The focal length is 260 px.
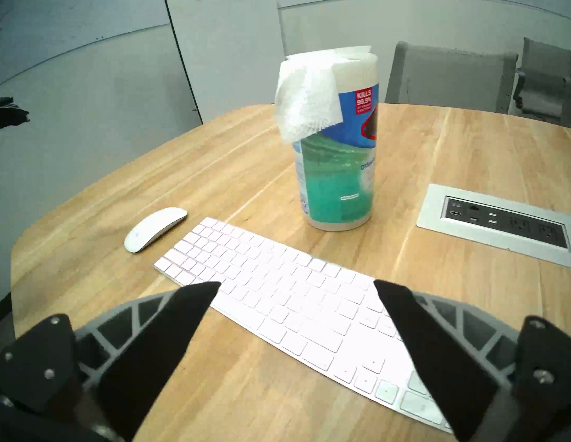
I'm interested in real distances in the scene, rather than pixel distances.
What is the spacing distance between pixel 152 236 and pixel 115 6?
1.933 m

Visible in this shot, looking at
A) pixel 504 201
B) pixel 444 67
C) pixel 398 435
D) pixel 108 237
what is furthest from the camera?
pixel 444 67

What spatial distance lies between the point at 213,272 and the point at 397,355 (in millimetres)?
228

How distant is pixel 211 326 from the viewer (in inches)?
10.67

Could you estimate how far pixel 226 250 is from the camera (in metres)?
0.350

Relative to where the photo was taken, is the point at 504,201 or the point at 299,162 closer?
the point at 299,162

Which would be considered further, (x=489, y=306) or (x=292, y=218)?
(x=292, y=218)

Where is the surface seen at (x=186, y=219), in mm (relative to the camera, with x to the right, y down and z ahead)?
(-174, -4, 440)

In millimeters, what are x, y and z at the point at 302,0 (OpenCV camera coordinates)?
(146, -2090, 2121)

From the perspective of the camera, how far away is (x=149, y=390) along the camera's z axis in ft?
0.224

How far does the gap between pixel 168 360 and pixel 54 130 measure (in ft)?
6.458

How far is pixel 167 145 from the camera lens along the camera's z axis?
78.6cm

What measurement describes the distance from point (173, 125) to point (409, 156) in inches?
78.81

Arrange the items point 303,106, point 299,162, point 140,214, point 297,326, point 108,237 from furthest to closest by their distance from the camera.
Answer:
point 140,214, point 108,237, point 299,162, point 297,326, point 303,106

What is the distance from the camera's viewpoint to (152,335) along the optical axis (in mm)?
71

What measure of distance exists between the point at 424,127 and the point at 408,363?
1.939ft

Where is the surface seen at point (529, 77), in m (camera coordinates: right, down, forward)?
(1.753, -1.036, 1.381)

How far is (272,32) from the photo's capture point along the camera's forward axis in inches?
87.20

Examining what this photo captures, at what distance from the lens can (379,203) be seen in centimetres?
39.1

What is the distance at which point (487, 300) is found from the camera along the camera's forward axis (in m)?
0.235

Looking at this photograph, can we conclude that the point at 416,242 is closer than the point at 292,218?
Yes

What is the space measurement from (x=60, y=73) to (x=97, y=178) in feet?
2.359

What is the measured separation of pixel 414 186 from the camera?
41.3 centimetres
